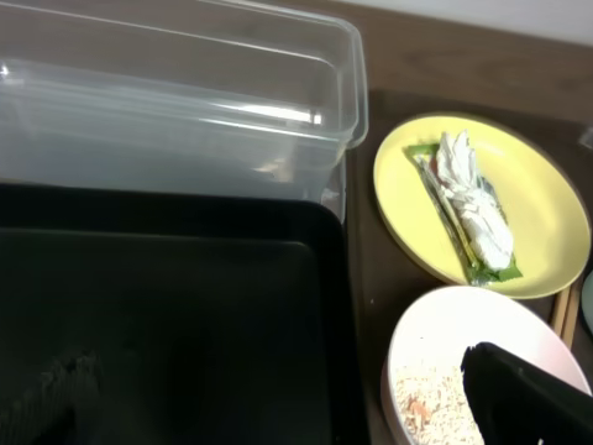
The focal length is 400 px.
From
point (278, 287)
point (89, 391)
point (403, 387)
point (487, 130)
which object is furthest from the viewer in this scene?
point (487, 130)

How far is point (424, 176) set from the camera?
14.03 inches

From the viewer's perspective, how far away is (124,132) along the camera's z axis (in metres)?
0.246

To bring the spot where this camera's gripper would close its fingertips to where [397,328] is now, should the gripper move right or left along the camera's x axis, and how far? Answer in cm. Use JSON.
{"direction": "right", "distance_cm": 6.3}

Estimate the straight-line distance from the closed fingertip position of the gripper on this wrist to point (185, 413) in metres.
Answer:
0.167

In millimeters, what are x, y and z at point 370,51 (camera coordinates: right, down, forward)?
(83, -195, 460)

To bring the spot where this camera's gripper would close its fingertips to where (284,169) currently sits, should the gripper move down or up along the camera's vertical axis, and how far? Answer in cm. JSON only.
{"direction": "up", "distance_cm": 7.0}

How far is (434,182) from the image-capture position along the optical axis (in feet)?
1.120

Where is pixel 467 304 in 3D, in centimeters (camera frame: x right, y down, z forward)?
(11.0, 5.3, 26.1)

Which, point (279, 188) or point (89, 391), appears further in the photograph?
point (279, 188)

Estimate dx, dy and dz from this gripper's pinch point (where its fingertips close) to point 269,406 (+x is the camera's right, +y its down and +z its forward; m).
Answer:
(-0.012, 0.077, 0.146)

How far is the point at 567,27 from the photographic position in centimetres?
53.9

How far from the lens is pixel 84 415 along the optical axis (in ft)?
0.291

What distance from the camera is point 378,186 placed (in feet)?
1.107

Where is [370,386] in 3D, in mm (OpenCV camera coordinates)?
(47, 105, 258)

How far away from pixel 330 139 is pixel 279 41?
12.9 cm

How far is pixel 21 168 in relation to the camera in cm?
28.8

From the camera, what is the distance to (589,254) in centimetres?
31.9

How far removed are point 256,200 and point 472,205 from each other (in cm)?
16.9

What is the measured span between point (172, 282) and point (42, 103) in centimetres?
13.5

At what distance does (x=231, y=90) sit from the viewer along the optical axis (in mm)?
365

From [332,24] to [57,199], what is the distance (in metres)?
0.233

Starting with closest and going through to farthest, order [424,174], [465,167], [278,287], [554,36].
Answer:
[278,287]
[465,167]
[424,174]
[554,36]

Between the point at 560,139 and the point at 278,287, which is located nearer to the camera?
the point at 278,287

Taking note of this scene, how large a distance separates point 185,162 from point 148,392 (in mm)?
148

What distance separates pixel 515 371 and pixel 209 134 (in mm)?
209

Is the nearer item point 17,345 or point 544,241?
point 17,345
